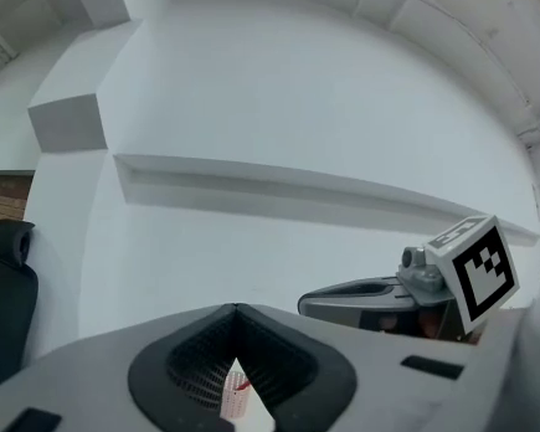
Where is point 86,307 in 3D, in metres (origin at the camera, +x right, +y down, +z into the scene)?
(-0.587, 0.311, 0.398)

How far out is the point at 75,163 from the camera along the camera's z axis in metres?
0.445

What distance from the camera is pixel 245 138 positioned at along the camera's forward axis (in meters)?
0.606

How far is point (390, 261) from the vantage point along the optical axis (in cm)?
80.9

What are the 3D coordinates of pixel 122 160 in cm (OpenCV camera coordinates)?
(-55.8, -21.7, 56.3)

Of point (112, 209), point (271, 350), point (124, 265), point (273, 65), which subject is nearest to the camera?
point (271, 350)

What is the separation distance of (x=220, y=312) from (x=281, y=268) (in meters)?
0.637

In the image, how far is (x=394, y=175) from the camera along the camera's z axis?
698 millimetres

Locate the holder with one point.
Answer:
(234, 390)

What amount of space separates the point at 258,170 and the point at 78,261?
0.683 metres

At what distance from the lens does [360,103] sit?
0.746 meters

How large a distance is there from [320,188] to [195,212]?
520 mm

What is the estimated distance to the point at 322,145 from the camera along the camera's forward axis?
65.4 centimetres

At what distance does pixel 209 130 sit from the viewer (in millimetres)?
588

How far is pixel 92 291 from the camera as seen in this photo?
1.425 feet

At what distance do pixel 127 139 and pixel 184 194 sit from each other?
30.5cm

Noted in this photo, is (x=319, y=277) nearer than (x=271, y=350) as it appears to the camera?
No

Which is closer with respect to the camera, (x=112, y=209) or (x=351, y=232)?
(x=112, y=209)
